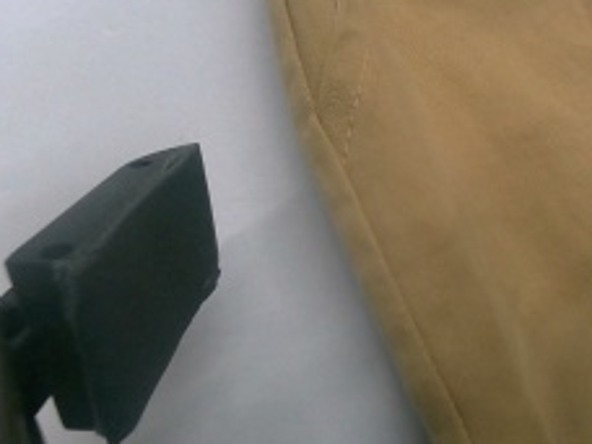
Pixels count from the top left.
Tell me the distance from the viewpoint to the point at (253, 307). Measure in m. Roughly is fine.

I'd estimate 0.12m.

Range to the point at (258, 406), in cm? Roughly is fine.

Close to 11cm.

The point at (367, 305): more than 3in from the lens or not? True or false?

True

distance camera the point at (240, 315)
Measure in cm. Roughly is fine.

Around 12cm.

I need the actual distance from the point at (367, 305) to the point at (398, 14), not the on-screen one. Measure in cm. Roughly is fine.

It's about 7cm.

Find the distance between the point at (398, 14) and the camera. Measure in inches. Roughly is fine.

It's roughly 5in from the lens.

